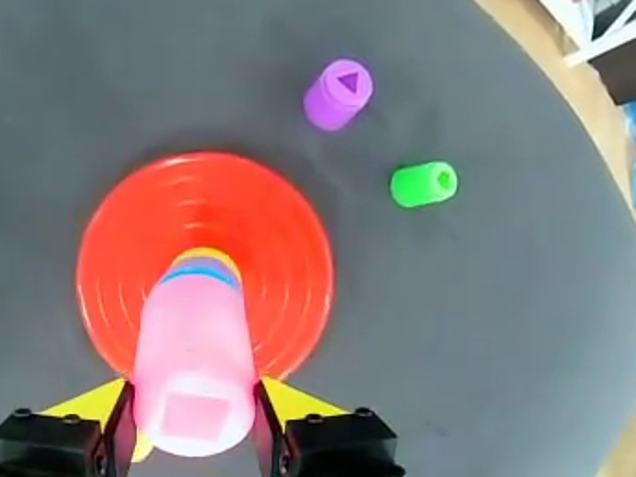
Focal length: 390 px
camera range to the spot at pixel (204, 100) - 25.2 cm
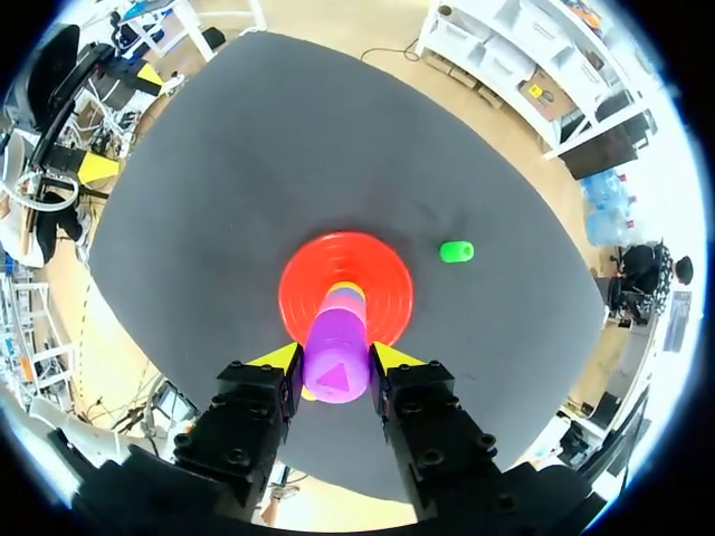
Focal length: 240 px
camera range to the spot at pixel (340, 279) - 28.3 cm
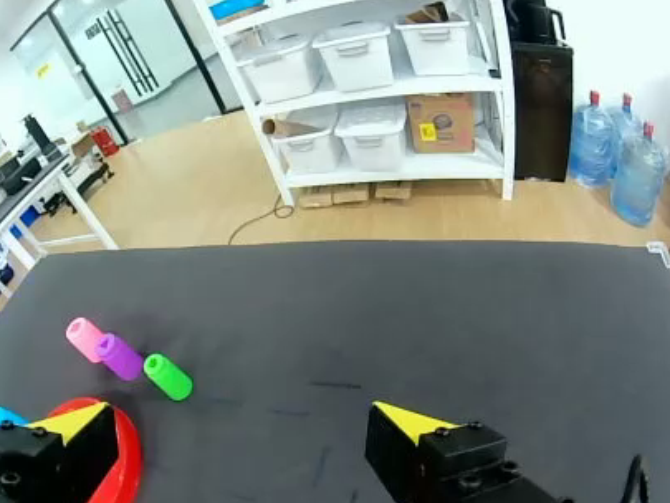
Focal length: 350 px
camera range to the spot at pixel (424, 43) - 112.8 cm
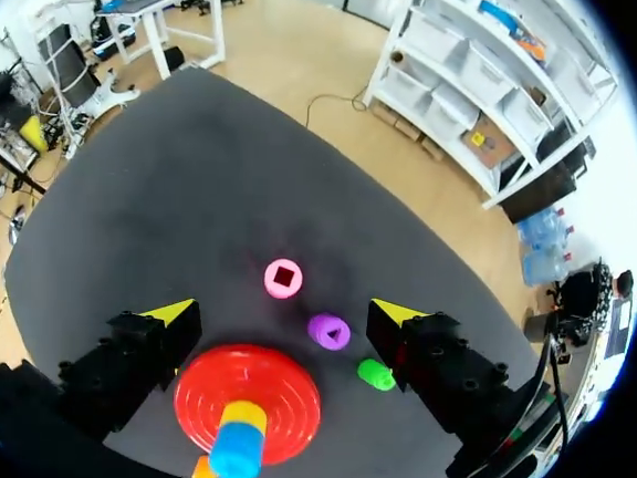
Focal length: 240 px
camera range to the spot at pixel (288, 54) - 140.2 cm
